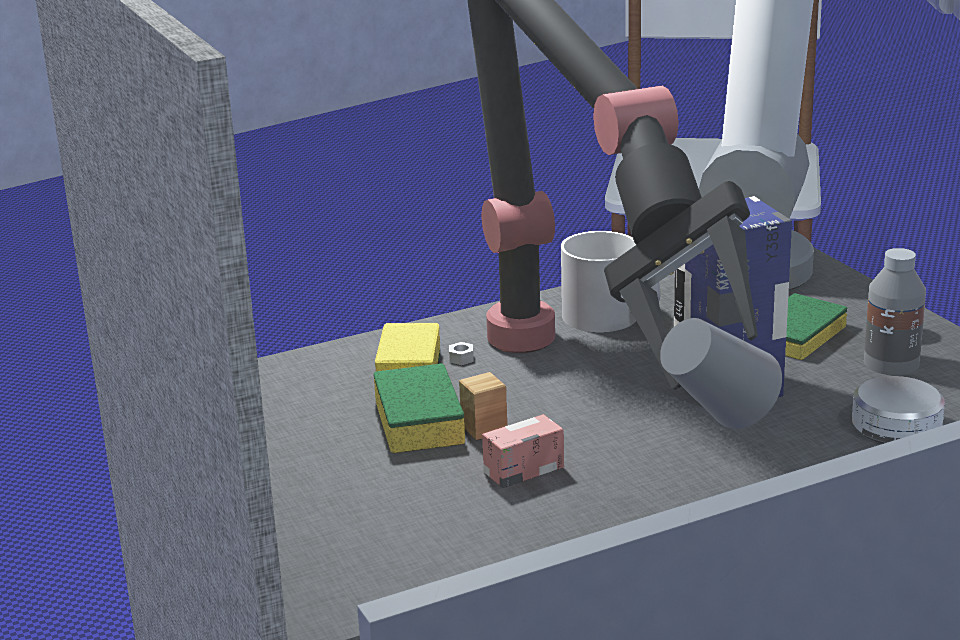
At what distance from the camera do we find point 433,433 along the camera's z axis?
1536 millimetres

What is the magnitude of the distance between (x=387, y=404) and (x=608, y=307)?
317 mm

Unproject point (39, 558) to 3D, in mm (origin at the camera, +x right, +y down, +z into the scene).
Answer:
(-824, 446, 2994)

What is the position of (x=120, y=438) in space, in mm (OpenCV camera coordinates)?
(-361, 119, 1609)

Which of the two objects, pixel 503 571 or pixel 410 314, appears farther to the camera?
pixel 410 314

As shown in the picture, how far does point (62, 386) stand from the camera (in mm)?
3631

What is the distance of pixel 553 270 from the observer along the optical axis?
13.533 feet

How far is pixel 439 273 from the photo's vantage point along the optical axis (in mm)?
4134

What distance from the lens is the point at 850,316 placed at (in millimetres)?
1777

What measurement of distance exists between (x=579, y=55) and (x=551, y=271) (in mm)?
2589

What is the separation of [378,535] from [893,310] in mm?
583

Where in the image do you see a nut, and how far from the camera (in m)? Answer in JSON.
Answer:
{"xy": [461, 353], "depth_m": 1.698}

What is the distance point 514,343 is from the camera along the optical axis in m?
1.716

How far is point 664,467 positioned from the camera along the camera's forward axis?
1.497m

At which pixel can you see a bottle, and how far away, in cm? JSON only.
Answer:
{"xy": [895, 316], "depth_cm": 161.9}

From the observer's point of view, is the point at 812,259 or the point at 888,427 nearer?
the point at 888,427

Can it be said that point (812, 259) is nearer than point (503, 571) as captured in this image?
No

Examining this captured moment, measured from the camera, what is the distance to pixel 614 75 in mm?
1517

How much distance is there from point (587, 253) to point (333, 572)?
0.590 m
